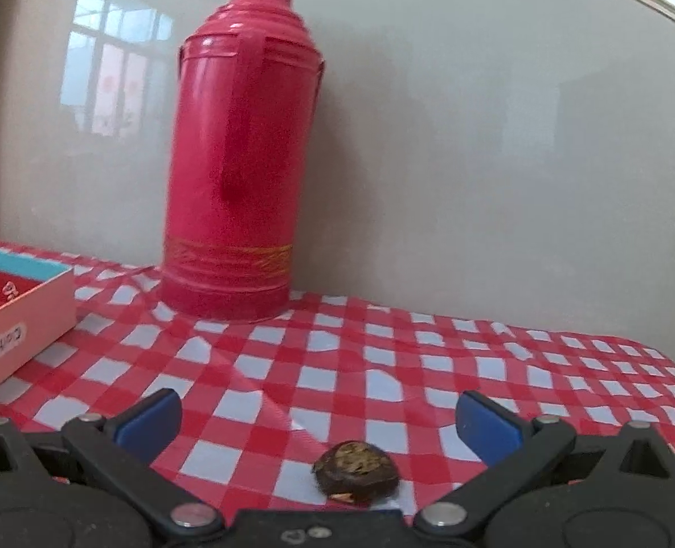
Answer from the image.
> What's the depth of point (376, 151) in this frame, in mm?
I'd estimate 507 mm.
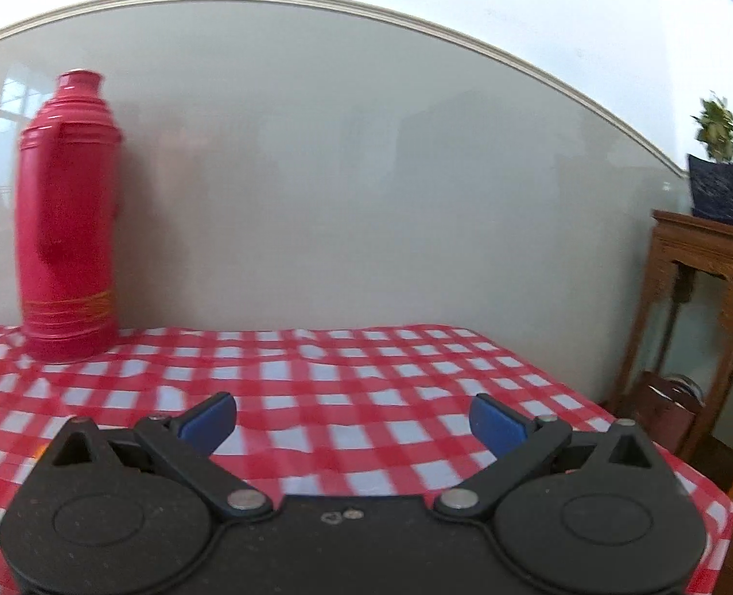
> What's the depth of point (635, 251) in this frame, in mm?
I'd estimate 810 mm.
